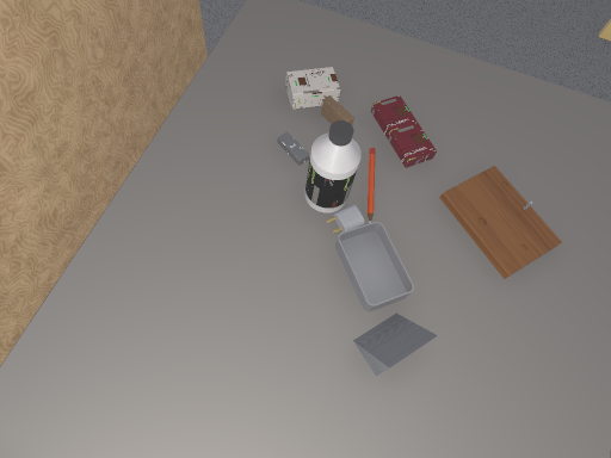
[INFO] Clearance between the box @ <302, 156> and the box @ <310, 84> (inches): 2.3
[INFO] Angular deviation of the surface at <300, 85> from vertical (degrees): 90
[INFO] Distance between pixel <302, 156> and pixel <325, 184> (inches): 4.4
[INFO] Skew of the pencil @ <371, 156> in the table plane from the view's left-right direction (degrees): 85
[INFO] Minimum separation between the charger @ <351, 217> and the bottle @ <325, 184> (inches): 0.2
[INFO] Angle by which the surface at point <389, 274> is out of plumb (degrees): 89
